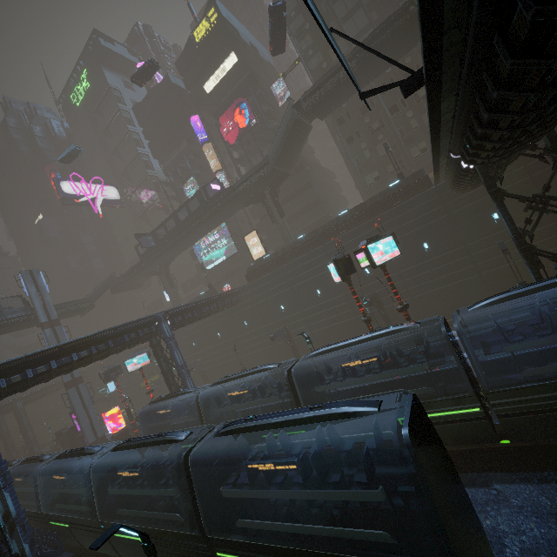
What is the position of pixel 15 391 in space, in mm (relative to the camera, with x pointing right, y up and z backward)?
(-17134, -7335, -18125)

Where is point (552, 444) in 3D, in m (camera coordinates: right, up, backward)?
(10.63, -6.44, -10.81)

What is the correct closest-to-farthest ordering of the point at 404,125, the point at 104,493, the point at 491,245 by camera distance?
the point at 104,493 → the point at 491,245 → the point at 404,125

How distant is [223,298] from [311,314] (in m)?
11.2

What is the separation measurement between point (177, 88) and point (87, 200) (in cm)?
3299

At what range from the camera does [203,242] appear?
5422cm

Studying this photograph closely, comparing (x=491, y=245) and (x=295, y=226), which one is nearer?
(x=491, y=245)

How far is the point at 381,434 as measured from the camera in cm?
817

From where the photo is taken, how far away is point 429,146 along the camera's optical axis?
3319cm

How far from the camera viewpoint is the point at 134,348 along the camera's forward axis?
175ft

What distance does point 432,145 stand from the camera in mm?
12977

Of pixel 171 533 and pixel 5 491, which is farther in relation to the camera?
pixel 5 491

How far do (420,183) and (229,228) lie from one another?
33090mm

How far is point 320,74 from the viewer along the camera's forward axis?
37875 millimetres

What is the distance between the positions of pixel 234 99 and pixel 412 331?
46079mm

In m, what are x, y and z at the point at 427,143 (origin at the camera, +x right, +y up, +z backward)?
(17.80, 16.14, -33.22)

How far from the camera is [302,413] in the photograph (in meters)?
8.25

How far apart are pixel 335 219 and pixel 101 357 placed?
85.2 ft

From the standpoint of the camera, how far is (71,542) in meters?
17.2

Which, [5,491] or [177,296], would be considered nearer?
[5,491]

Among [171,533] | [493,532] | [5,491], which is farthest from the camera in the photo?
[5,491]

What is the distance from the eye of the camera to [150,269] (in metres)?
51.8

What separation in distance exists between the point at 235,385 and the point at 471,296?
29951mm
